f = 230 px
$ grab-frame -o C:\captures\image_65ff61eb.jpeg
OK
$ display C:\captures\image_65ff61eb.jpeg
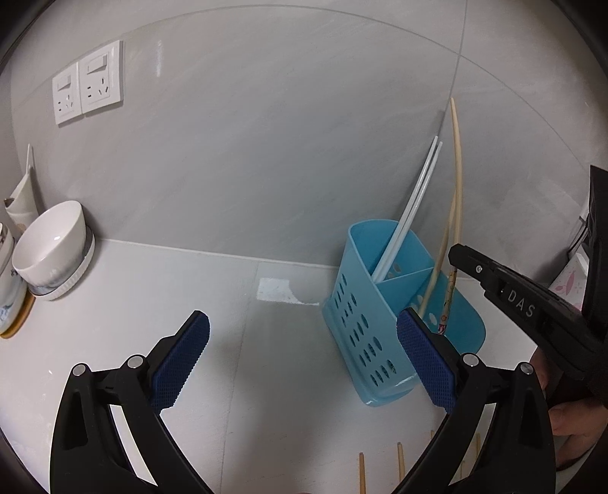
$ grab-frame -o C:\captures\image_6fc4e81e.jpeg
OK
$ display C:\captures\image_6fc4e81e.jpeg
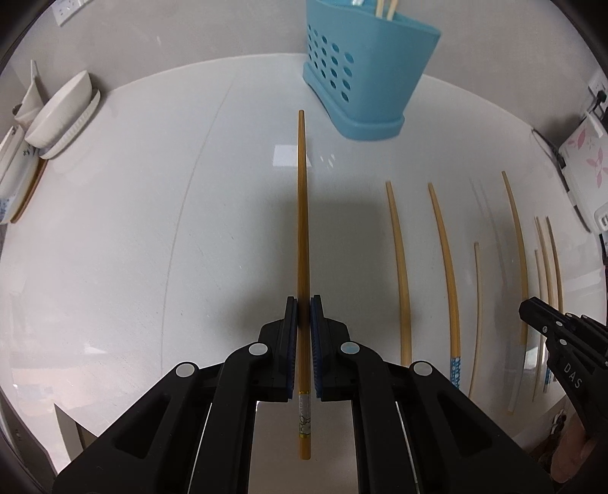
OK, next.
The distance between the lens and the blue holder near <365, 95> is eight inches.
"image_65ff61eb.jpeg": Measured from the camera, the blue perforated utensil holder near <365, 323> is eight inches away.
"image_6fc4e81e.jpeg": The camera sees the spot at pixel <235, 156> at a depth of eight inches.
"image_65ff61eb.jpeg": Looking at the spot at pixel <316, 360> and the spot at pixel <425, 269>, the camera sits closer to the spot at pixel <425, 269>.
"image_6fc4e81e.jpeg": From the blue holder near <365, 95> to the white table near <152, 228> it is ten inches.
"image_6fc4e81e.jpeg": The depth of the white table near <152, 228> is seven inches.
